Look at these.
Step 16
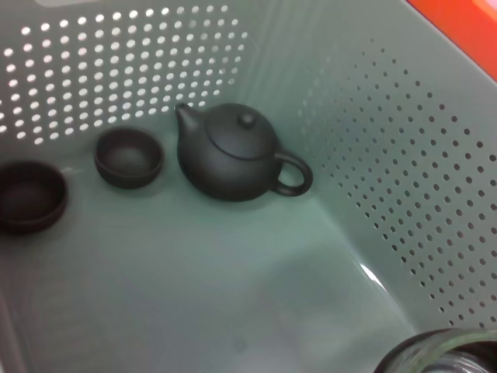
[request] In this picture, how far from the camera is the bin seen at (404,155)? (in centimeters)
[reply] Estimated at 30.7 centimetres.
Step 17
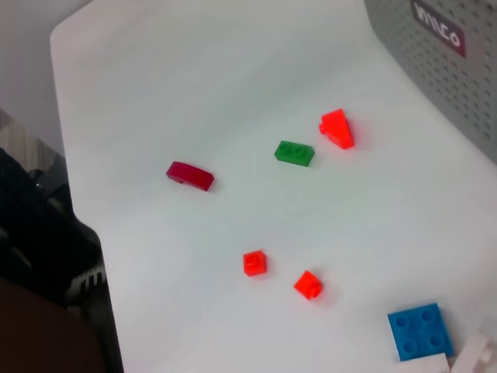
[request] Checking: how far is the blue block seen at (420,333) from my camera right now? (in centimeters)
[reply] It's 28.7 centimetres away.
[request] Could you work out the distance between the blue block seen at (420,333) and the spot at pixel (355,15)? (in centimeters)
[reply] Somewhere around 32.1 centimetres.
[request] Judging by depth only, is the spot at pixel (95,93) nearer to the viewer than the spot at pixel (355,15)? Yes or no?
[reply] No.
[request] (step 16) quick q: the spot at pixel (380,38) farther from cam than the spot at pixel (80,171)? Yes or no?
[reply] No.
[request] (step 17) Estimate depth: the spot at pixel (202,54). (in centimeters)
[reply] I'd estimate 54.6 centimetres.
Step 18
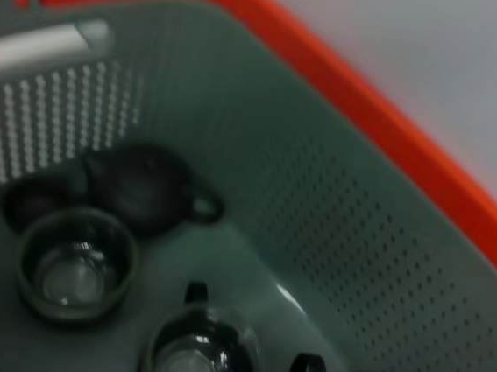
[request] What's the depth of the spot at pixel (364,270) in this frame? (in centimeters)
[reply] Somewhere near 35.5 centimetres.
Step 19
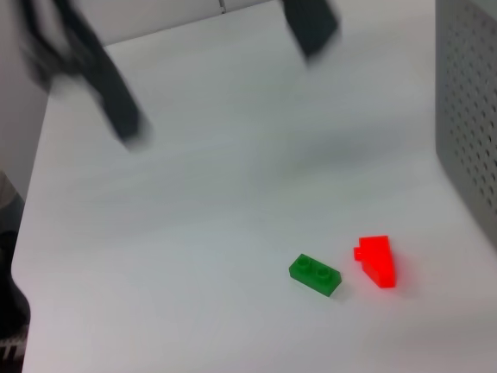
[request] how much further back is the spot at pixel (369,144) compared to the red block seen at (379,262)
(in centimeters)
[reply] My estimate is 11.1 centimetres.
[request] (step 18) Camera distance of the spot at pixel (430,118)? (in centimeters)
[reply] It's 29.5 centimetres away.
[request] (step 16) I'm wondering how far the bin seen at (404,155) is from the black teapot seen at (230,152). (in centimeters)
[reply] Roughly 11.8 centimetres.
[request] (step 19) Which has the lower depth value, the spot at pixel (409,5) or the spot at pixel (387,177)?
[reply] the spot at pixel (387,177)
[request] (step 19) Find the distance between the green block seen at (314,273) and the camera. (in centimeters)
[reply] Estimated at 34.1 centimetres.
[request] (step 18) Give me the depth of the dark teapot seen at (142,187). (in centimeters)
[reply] The depth is 39.5 centimetres.
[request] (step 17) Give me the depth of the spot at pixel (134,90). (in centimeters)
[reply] The depth is 56.4 centimetres.
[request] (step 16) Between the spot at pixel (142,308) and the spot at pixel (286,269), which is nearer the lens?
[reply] Looks like the spot at pixel (142,308).
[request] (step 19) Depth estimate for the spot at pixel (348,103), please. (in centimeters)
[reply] That's 49.5 centimetres.
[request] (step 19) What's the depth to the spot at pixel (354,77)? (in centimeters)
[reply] The spot at pixel (354,77) sits about 52.7 centimetres away.
